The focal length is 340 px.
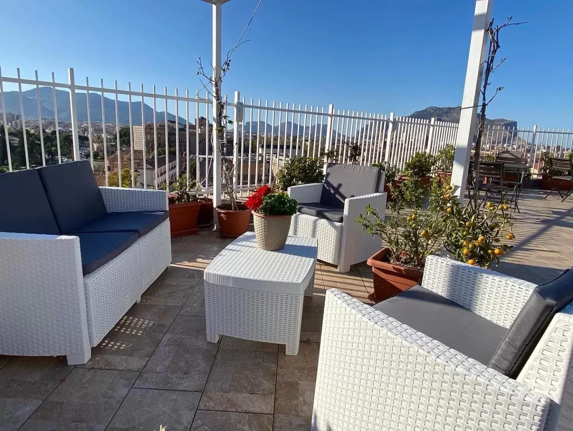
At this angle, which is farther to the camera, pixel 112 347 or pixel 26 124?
pixel 26 124

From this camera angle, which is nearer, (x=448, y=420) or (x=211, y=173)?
(x=448, y=420)

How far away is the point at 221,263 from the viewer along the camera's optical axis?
2078 millimetres

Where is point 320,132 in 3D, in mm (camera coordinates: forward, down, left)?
(6145, -1495, -623)

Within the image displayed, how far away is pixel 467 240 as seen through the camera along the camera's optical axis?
2221 mm

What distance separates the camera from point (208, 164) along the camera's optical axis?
4.73 metres

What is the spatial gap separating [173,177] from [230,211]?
1125mm

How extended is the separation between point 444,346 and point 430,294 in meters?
0.76

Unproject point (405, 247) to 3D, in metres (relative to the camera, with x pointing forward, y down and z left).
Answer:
(2.68, 0.25, -0.94)

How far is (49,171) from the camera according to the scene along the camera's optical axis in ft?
8.17

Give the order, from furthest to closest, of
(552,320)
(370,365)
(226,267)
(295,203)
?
(295,203)
(226,267)
(370,365)
(552,320)

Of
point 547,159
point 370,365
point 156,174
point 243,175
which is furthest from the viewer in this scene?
point 547,159

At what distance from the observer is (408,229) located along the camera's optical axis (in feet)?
8.91

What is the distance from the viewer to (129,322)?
90.8 inches

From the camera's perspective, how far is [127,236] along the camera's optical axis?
235 centimetres

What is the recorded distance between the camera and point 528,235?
499cm

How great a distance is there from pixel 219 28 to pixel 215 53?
11.2 inches

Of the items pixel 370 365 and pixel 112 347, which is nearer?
pixel 370 365

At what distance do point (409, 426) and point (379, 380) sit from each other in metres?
0.15

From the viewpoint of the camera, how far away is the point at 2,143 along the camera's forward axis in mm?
3164

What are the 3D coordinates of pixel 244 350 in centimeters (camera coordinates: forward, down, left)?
(205, 81, 25)

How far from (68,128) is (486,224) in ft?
13.3

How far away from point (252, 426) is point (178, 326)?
982 mm
